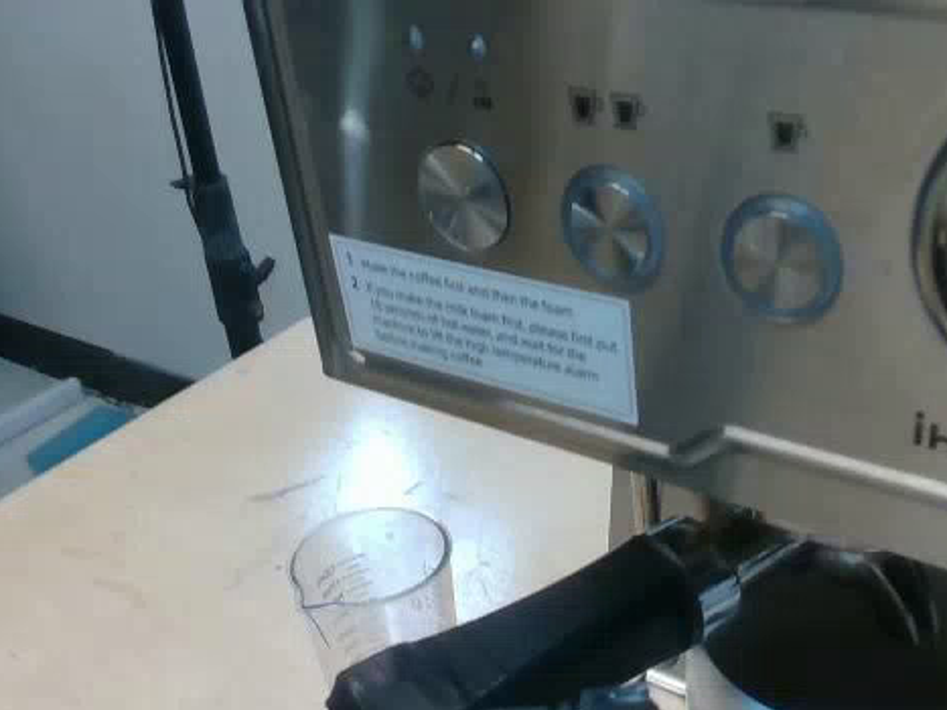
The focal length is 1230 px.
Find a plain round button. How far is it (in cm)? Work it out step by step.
Position in the image: (459, 183)
Edges: (446, 144), (481, 249)
Apparent span = √((481 − 446)² + (249 − 144)²) = 111 px
True span ≈ 1.9 cm
Distance from the camera = focal length × true span / apparent span = 1230 × 1.9 / 111 = 21.1 cm
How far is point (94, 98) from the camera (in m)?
1.823
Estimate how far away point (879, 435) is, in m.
0.194
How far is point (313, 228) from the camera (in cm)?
24.3
